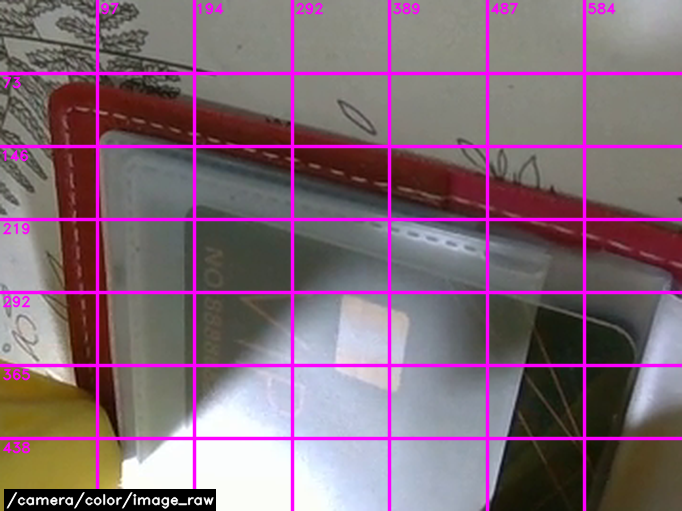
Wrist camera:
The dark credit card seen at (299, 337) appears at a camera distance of 10 cm.
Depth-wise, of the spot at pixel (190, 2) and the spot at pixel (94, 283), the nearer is the spot at pixel (190, 2).
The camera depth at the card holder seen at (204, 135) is 10 cm.
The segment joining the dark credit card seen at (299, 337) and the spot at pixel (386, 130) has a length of 3 cm.
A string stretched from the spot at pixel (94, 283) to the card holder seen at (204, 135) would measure 4 cm.
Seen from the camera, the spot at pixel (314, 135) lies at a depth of 9 cm.
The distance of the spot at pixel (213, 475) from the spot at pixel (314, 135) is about 6 cm.
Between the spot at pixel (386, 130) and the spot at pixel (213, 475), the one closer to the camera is the spot at pixel (386, 130).
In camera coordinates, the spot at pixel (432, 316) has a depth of 9 cm.
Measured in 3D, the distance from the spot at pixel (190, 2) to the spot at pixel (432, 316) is 5 cm.
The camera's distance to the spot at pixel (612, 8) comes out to 7 cm.
